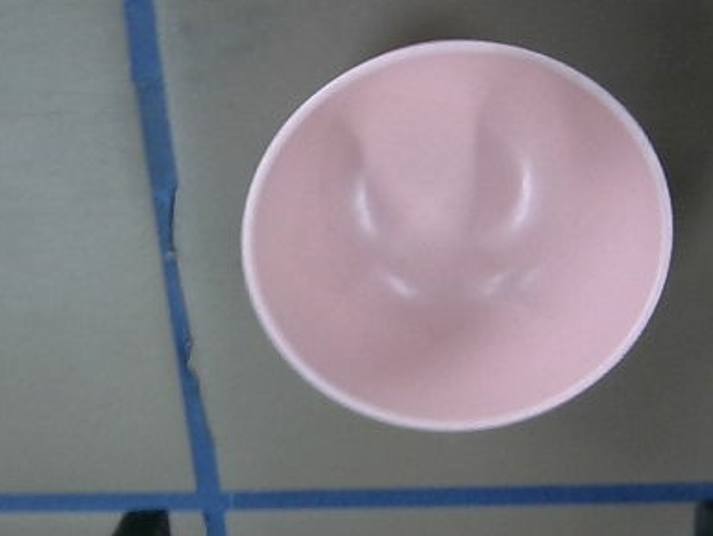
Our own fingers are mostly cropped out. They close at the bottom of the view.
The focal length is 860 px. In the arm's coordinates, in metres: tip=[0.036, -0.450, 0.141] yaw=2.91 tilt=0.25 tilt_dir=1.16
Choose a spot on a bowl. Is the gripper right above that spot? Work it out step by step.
Bowl: pixel (457, 226)
Going straight down, the gripper lands at: (419, 241)
Error right in the picture ≈ 0.012 m
Error up in the picture ≈ 0.005 m
Picture right, in the arm's axes = (cos(yaw), sin(yaw)) = (cos(2.91), sin(2.91)) = (-0.973, 0.230)
Picture up, in the arm's axes = (-sin(yaw), cos(yaw)) = (-0.230, -0.973)
Move = error right × picture right + error up × picture up = 0.012 × (-0.973, 0.230) + 0.005 × (-0.230, -0.973) = (-0.013, -0.002) m
Goal = tip + move = (0.036, -0.450) + (-0.013, -0.002) = (0.023, -0.452) m
Distance to move = √((-0.013)² + (-0.002)²) = 0.013 m
Lined up (within 0.02 m)? 0.013 < 0.02, so yes
